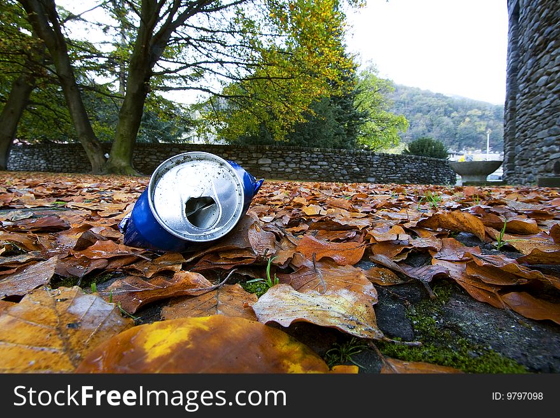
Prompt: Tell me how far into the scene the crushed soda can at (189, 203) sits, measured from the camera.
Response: 20.5 cm

